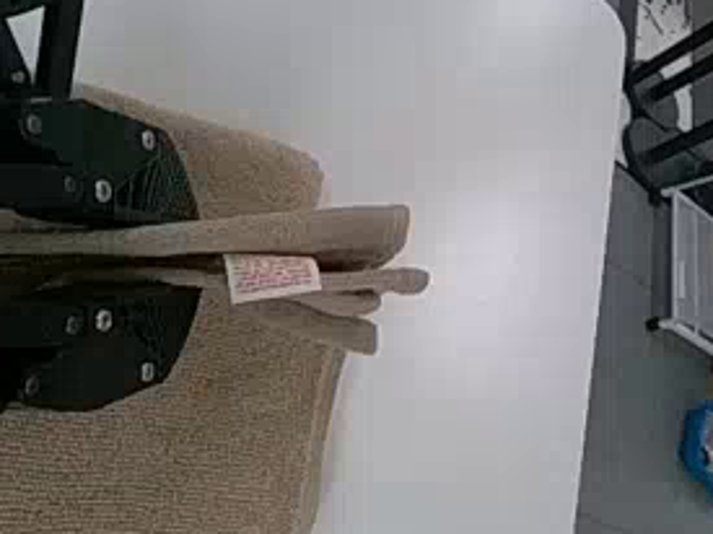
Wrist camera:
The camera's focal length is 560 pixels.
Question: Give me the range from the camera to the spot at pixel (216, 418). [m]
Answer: The spot at pixel (216, 418) sits about 0.267 m away.

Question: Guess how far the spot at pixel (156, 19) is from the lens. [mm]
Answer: Maybe 322 mm.

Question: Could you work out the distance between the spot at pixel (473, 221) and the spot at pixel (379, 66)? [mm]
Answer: About 130 mm.

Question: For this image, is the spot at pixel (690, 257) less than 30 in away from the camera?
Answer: No

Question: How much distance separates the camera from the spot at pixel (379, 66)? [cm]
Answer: Around 39.7 cm.

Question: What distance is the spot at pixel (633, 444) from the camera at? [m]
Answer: Maybe 1.634 m.

